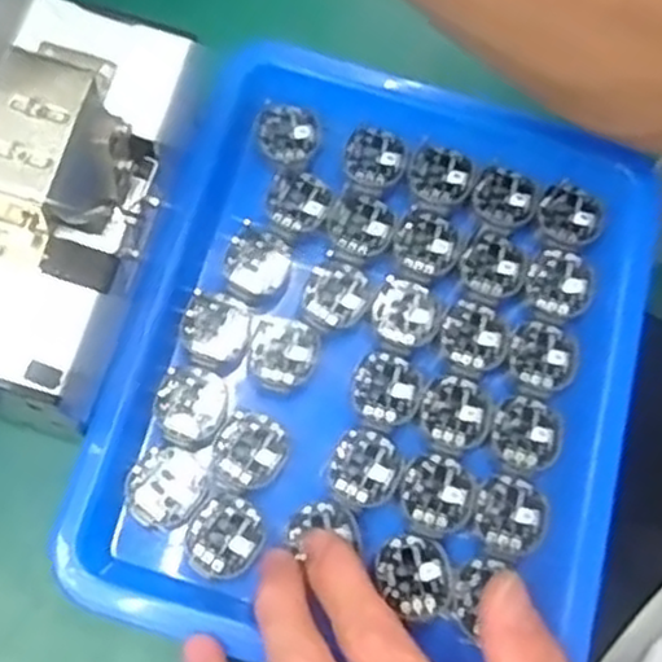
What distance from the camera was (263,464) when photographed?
0.306 m

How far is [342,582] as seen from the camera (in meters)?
0.276

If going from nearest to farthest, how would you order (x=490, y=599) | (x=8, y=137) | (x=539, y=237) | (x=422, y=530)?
(x=8, y=137)
(x=490, y=599)
(x=422, y=530)
(x=539, y=237)

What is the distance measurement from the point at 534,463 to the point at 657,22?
0.149 meters

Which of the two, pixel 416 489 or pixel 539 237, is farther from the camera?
pixel 539 237

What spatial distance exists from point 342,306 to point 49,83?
135mm

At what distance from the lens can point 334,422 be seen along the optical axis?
0.313 meters

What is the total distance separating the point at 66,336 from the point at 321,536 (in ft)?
0.358

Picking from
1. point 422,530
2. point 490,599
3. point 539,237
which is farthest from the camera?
point 539,237

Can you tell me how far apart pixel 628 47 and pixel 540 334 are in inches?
4.26

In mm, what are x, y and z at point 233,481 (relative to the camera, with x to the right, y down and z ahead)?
(-34, 51, 303)

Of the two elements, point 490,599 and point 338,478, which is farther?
point 338,478

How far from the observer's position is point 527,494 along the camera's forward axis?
1.031 ft

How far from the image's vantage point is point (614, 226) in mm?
339

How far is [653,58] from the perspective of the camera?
0.270 m

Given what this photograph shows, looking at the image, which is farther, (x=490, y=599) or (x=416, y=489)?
(x=416, y=489)

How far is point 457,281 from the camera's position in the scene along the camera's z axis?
33.3 centimetres

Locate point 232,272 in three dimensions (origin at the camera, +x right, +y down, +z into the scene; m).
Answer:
(-0.036, -0.021, 0.321)

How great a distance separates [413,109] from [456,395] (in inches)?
4.39

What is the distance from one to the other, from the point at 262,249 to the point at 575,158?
0.413ft

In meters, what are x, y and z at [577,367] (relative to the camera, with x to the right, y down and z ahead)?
(0.089, 0.013, 0.328)

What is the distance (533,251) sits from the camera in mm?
339

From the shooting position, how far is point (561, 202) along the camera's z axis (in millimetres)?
350
